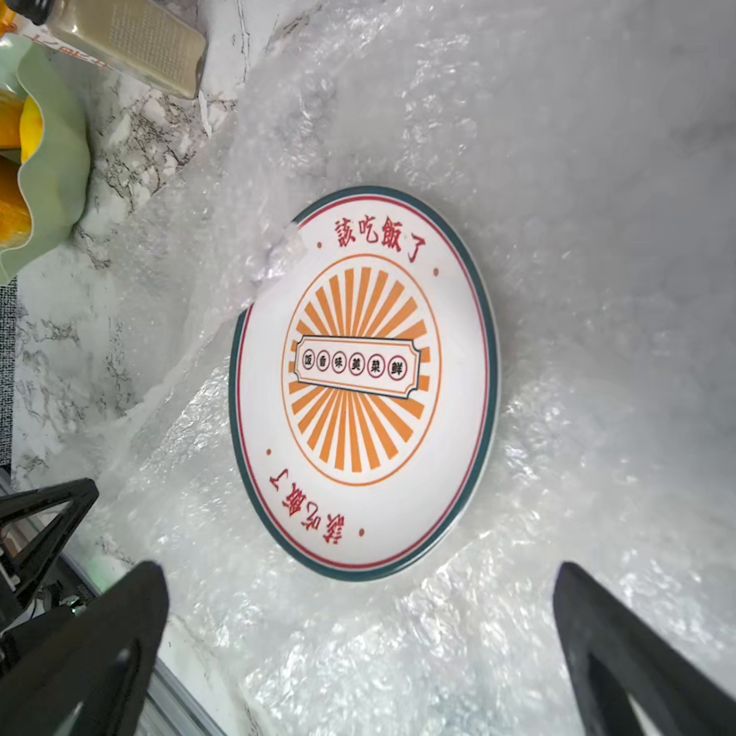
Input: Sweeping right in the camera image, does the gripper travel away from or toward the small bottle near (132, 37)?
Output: away from
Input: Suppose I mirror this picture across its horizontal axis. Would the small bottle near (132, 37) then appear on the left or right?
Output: left
